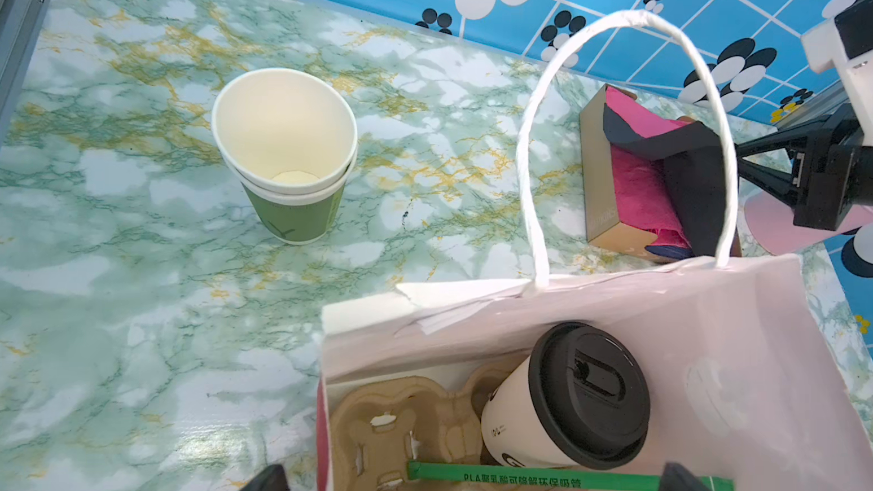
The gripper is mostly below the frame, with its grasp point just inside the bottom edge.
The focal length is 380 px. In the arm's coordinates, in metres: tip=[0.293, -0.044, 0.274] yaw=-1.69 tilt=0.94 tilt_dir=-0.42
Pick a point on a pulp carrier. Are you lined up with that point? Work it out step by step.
Pulp carrier: pixel (393, 461)
Where the gripper would land if lowered vertically: (349, 459)
Error right in the picture ≈ 0.033 m
Error up in the picture ≈ -0.001 m
Picture right, in the arm's axes = (cos(yaw), sin(yaw)) = (cos(-1.69), sin(-1.69)) = (-0.119, -0.993)
Picture up, in the arm's axes = (-sin(yaw), cos(yaw)) = (0.993, -0.119)
Move = error right × picture right + error up × picture up = 0.033 × (-0.119, -0.993) + (-0.001) × (0.993, -0.119) = (-0.005, -0.033) m
New position = tip + move = (0.293, -0.044) + (-0.005, -0.033) = (0.288, -0.077) m
Length of the move = √((-0.005)² + (-0.033)²) = 0.033 m
Lined up (within 0.02 m)? 0.033 ≥ 0.02, so no
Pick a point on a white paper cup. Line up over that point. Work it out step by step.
White paper cup: pixel (521, 426)
Where the gripper would land if lowered vertically: (349, 459)
Error right in the picture ≈ 0.097 m
Error up in the picture ≈ 0.021 m
Picture right, in the arm's axes = (cos(yaw), sin(yaw)) = (cos(-1.69), sin(-1.69)) = (-0.119, -0.993)
Picture up, in the arm's axes = (-sin(yaw), cos(yaw)) = (0.993, -0.119)
Move = error right × picture right + error up × picture up = 0.097 × (-0.119, -0.993) + 0.021 × (0.993, -0.119) = (0.009, -0.099) m
New position = tip + move = (0.293, -0.044) + (0.009, -0.099) = (0.302, -0.143) m
Length of the move = √(0.009² + (-0.099)²) = 0.099 m
Lined up to begin with (within 0.02 m)? 0.099 ≥ 0.02, so no
